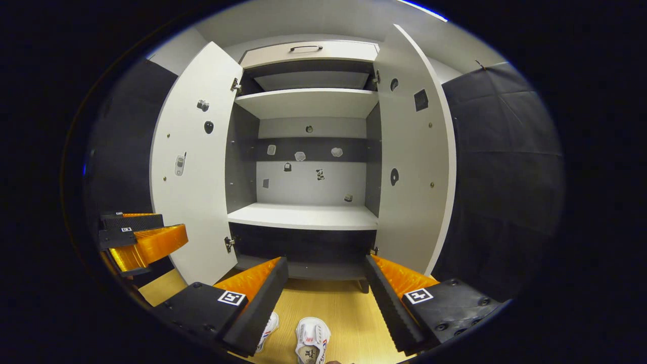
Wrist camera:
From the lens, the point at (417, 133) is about 226 mm away.
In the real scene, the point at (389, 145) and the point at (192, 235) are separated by 538 mm, point to point.
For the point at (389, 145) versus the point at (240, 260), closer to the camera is the point at (389, 145).
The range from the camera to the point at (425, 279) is 80 mm.
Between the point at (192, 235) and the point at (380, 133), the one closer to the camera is the point at (192, 235).
